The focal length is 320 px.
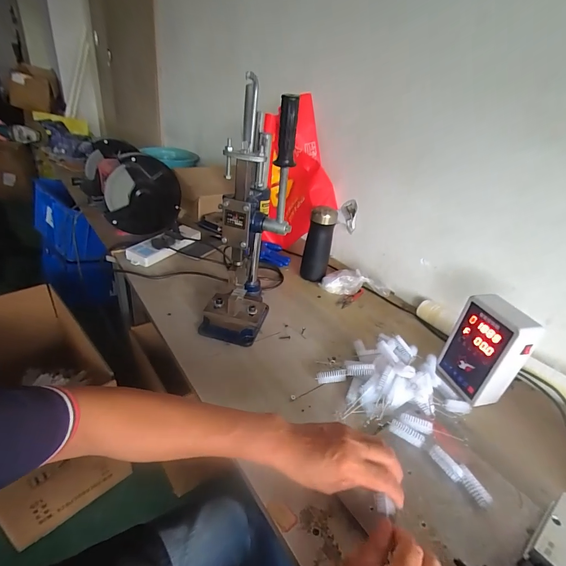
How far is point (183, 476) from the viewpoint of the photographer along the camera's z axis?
1021 millimetres

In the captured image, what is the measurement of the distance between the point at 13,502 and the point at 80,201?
3.132 feet

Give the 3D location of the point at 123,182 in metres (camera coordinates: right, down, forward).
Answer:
(-0.463, -0.293, 0.934)

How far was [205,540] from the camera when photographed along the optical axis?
1.748ft

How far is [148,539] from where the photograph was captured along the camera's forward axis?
0.50m

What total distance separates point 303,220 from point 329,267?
0.586 feet

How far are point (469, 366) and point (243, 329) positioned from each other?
1.426 feet

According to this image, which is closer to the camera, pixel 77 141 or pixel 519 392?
pixel 519 392

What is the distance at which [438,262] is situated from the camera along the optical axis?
82.1cm

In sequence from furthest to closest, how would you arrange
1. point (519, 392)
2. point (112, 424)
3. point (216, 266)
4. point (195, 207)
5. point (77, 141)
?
point (77, 141)
point (195, 207)
point (216, 266)
point (519, 392)
point (112, 424)

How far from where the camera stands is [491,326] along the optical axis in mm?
549

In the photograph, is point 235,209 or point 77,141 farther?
point 77,141

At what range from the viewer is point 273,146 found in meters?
1.08

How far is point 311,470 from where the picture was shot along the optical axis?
1.185 feet

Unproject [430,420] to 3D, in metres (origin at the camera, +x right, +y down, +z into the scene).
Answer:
(0.239, 0.222, 0.522)

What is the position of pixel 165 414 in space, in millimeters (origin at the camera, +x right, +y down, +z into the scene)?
(-139, 156, 381)

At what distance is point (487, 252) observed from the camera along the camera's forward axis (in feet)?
2.38

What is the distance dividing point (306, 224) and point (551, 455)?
2.634 ft

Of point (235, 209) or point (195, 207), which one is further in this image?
point (195, 207)

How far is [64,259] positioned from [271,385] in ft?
4.61

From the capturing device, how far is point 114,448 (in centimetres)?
37.1

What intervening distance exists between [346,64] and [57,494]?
1.30 m

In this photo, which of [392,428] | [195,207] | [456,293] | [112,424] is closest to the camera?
[112,424]
